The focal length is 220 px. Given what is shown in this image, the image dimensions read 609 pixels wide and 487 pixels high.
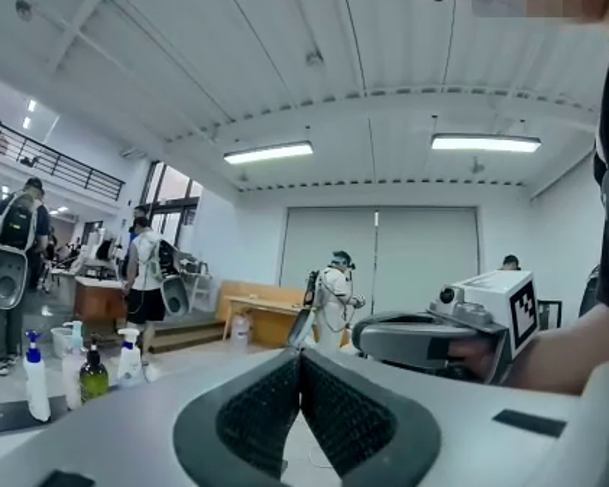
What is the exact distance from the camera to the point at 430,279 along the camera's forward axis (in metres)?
3.220

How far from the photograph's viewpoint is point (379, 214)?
12.065ft

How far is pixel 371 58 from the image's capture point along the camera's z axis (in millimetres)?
1410

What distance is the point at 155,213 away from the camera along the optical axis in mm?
5720

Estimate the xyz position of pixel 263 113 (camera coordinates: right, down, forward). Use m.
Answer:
(-0.446, -1.460, 2.202)

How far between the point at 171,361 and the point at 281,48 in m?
3.302

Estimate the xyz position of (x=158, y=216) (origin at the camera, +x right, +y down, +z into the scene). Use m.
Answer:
(-4.294, -0.806, 5.668)

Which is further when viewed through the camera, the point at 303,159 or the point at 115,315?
the point at 303,159

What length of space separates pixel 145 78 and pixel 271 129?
1.495 m

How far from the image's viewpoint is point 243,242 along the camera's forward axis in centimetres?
435.9

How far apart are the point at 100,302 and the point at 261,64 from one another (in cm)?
289.8

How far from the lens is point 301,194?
4111mm

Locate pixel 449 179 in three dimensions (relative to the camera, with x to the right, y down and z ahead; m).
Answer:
(2.312, -1.009, 3.073)

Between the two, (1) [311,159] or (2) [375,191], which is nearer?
(1) [311,159]

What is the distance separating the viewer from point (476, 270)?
299.5cm

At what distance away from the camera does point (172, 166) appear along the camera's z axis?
2978mm

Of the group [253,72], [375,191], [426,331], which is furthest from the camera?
[375,191]

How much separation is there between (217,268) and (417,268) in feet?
12.552

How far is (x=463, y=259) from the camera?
309.6 cm

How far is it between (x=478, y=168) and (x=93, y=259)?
8.744 meters

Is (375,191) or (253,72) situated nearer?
(253,72)

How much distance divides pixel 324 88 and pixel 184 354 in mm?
3376

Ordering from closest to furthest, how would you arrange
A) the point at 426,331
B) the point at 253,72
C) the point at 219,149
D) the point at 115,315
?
the point at 426,331 → the point at 253,72 → the point at 115,315 → the point at 219,149
